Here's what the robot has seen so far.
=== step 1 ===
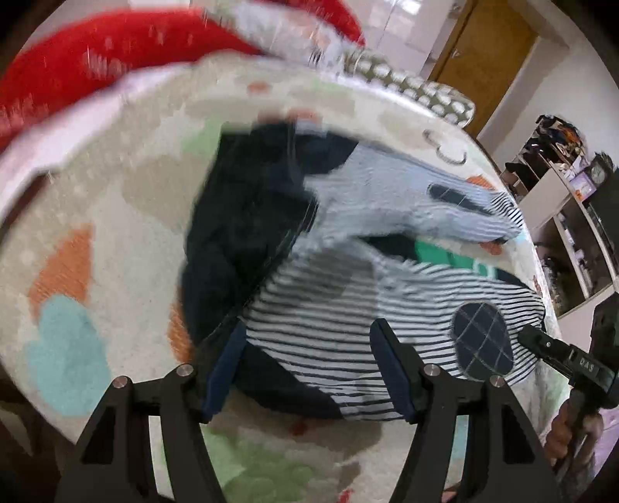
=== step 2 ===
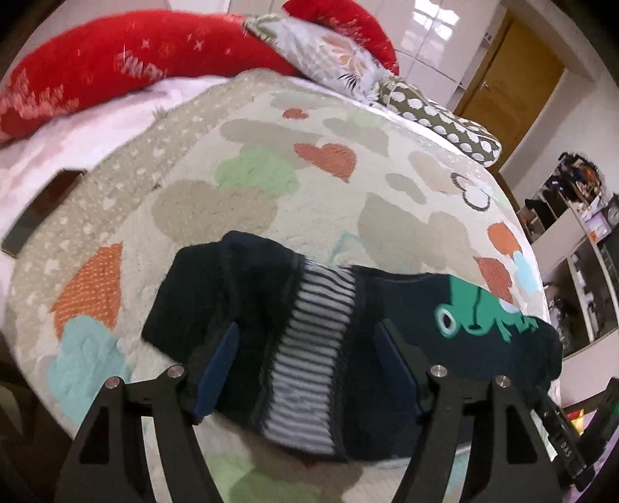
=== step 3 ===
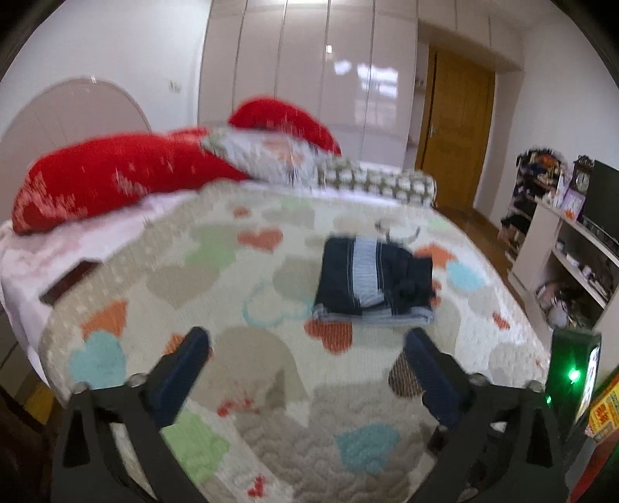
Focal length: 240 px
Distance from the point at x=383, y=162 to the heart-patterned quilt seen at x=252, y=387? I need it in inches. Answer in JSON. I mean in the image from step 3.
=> {"result_in": 87.4}
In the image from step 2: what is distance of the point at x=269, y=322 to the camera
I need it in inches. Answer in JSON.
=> {"result_in": 5.3}
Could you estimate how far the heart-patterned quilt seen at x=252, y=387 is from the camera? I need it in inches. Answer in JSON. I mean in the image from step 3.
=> {"result_in": 8.0}
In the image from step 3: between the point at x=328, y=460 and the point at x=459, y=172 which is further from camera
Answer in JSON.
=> {"result": "point at x=459, y=172"}
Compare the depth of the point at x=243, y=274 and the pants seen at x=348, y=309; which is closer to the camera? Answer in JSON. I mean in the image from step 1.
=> {"result": "point at x=243, y=274"}
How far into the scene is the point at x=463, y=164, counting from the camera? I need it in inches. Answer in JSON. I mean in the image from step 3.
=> {"result_in": 91.8}
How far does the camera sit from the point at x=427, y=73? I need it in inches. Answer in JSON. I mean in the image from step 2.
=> {"result_in": 51.0}
